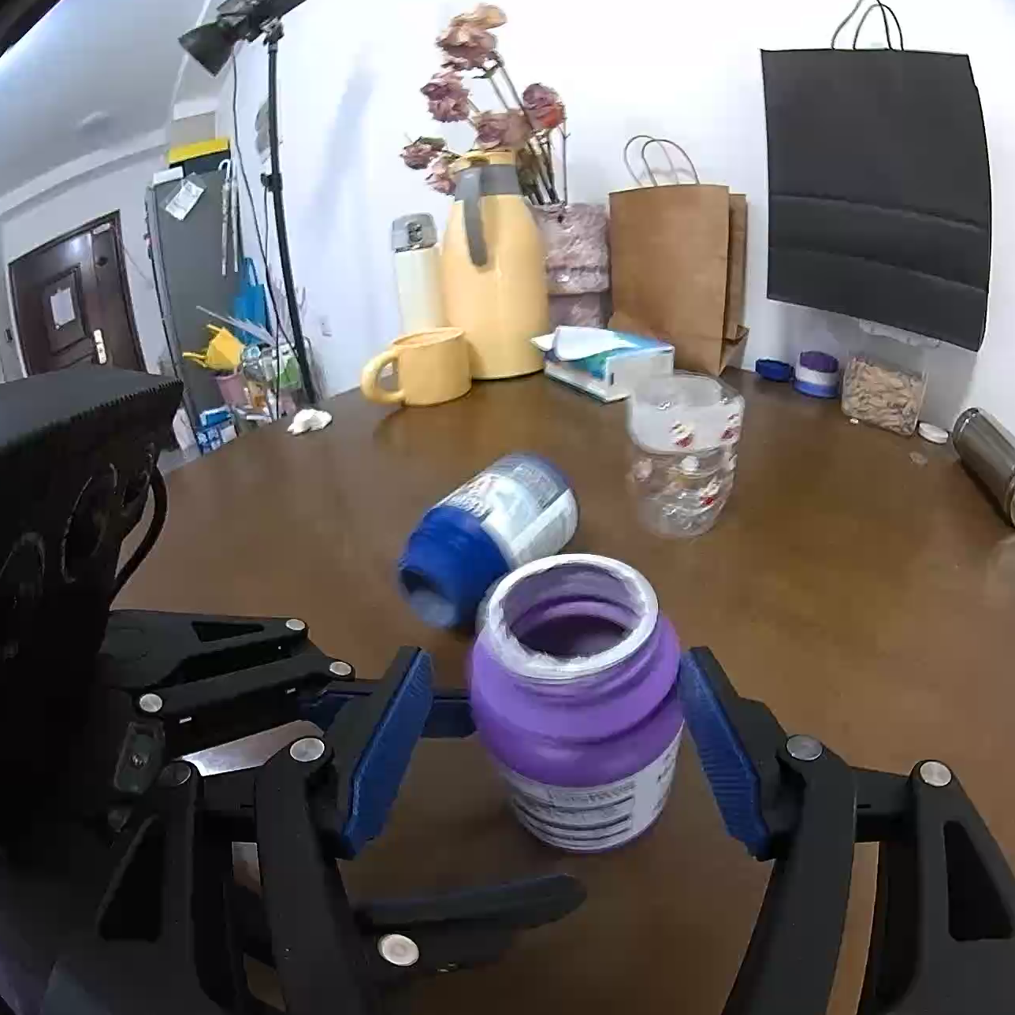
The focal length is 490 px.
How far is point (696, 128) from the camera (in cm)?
49.5
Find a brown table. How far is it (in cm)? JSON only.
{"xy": [877, 621], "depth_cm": 22.9}
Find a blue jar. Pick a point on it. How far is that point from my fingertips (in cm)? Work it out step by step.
Where the fingertips would meet: at (560, 658), depth ≈ 12.9 cm
Blue jar: at (491, 533), depth ≈ 21.6 cm
Forward = object depth - fingertip depth = 21.6 - 12.9 = 8.7 cm
Right of the fingertips ≈ -3.0 cm
Down from the fingertips ≈ -3.2 cm
Straight-line distance = √(forward² + right² + down²) = √(8.7² + (-3.0)² + (-3.2)²) = 9.7 cm
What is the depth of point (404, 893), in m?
0.133
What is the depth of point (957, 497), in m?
0.333
